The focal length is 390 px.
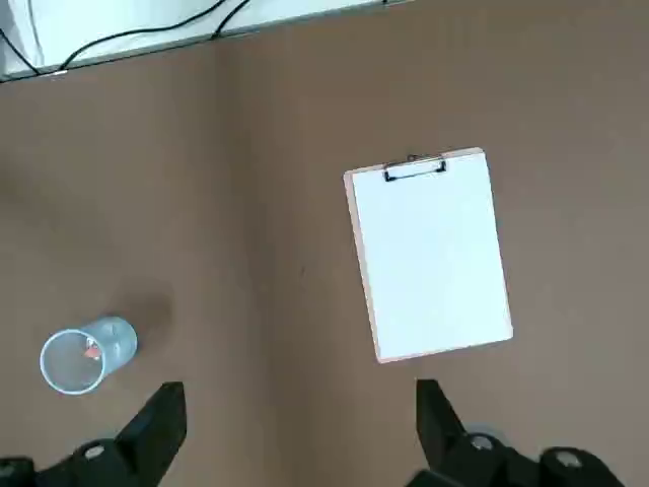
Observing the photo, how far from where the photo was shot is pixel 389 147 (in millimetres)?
617

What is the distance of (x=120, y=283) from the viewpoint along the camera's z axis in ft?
2.043

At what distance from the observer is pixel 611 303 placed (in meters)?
0.626

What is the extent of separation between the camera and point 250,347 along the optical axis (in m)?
0.627

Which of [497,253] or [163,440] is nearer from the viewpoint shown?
[163,440]

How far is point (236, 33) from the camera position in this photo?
620mm

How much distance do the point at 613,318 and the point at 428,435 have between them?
669mm

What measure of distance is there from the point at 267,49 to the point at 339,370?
0.521m

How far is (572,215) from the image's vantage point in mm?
621

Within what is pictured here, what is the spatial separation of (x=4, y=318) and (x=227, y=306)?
35.9 centimetres

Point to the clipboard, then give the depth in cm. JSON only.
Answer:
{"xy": [431, 255], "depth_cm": 62.1}

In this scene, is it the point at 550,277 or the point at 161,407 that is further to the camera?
the point at 550,277

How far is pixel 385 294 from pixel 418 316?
0.062m

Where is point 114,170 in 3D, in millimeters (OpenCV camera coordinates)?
(-335, -118, 617)

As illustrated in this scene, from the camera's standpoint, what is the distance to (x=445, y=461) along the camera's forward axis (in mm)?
92

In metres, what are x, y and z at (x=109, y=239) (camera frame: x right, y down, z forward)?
(-0.345, -0.008, 0.621)

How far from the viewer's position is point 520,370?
0.630 meters
